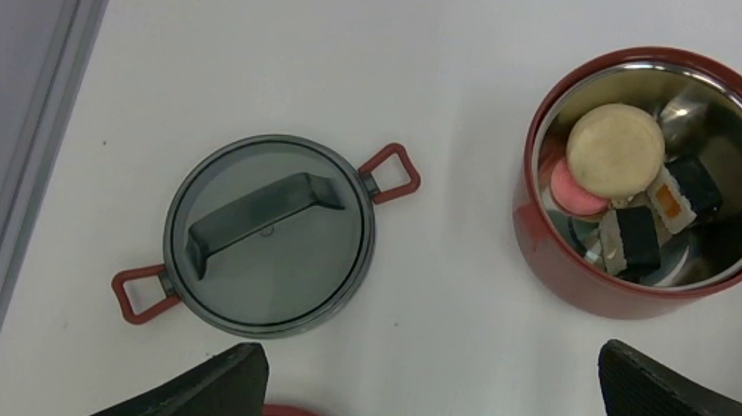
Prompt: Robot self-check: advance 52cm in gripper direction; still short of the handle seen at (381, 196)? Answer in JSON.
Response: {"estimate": false}

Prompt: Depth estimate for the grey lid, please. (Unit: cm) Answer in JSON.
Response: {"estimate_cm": 35.5}

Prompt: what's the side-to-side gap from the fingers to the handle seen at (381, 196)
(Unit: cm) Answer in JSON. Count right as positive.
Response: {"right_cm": -3.3}

